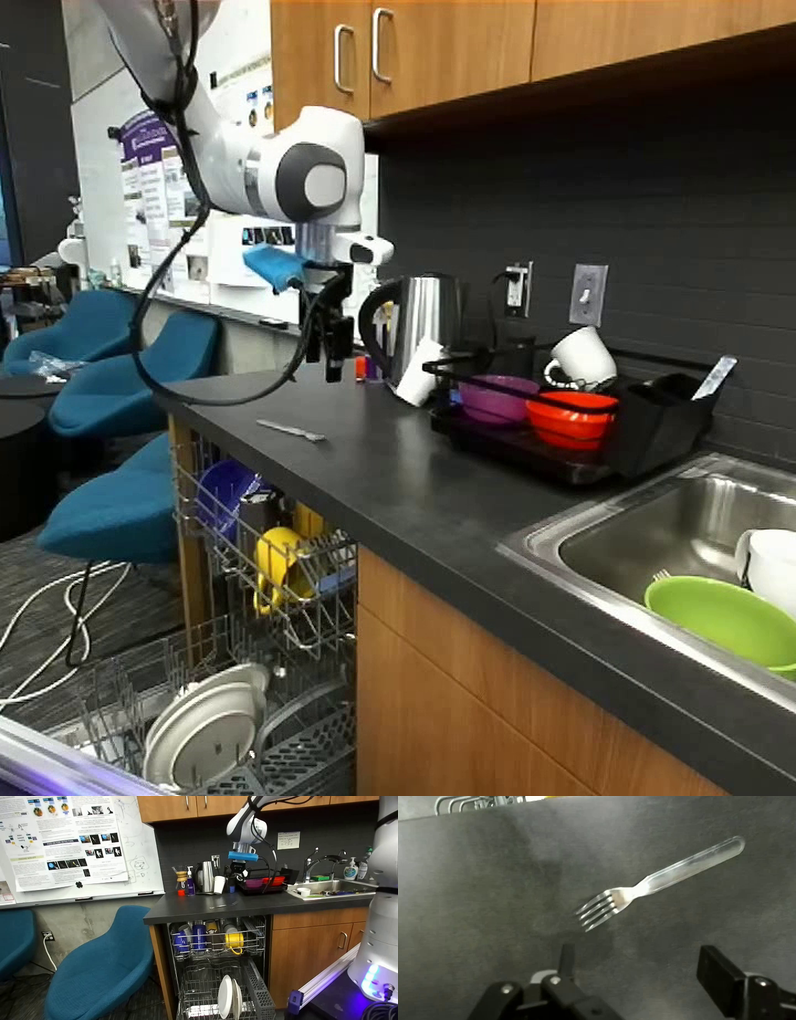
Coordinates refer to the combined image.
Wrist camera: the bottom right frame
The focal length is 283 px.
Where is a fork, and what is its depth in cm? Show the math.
Location: (661, 880)
Opposite edges: (578, 920), (741, 836)
Apparent size = sqrt((741 - 578)^2 + (920 - 836)^2) = 183 px
Actual size: about 17.5 cm
Distance = focal length * actual size / apparent size = 283 * 17.5 / 183 = 27.1 cm
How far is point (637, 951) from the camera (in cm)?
29.5
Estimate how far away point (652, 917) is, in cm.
28.3
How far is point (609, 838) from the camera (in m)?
0.247
